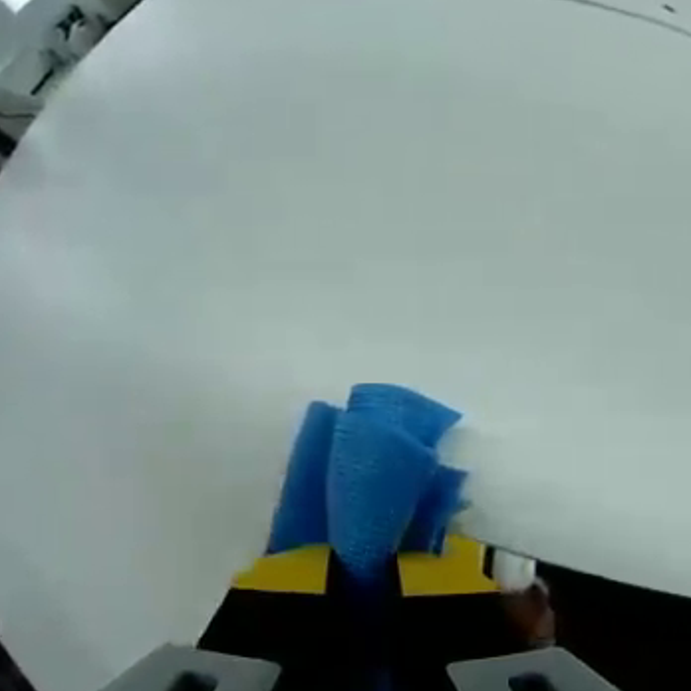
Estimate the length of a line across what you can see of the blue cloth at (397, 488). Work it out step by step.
Physical size ≈ 5.0 cm
Endpoints: (293, 455), (457, 508)
Size in pixels = √((457 − 293)² + (508 − 455)²) = 172 px
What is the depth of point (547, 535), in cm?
12.1
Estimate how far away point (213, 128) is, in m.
0.227
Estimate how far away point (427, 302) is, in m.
0.155
